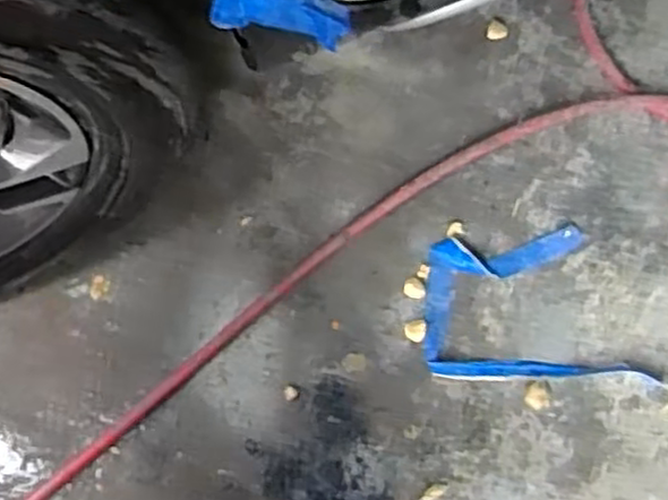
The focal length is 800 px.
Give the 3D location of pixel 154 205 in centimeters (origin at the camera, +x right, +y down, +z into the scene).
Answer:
(-20.0, -5.0, 89.3)

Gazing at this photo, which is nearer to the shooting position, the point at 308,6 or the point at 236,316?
the point at 308,6

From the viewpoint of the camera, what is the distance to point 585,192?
0.888m

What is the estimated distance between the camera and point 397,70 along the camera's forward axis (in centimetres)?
92.8

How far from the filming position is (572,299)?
86.4 centimetres

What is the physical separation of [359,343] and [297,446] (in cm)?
12.6

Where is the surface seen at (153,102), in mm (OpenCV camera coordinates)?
(-132, -108, 587)

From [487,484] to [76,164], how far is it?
0.511m

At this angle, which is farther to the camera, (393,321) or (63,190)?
(393,321)

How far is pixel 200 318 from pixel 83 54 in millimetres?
417

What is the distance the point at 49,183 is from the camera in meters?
0.689

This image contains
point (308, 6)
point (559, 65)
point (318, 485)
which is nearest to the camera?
point (308, 6)

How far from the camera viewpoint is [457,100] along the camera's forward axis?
916 millimetres

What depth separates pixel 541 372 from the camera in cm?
84.6

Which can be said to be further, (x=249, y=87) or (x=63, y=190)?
(x=249, y=87)

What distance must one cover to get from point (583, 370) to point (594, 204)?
0.184 metres

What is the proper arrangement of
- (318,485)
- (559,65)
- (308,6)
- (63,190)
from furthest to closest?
(559,65), (318,485), (63,190), (308,6)

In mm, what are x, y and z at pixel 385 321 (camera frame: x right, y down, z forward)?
(55, 77, 860)

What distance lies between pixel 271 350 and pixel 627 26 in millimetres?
550

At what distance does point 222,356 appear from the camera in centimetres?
85.4

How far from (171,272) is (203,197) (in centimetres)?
9.1

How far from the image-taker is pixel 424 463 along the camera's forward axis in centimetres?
82.9

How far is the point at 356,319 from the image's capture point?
2.828ft
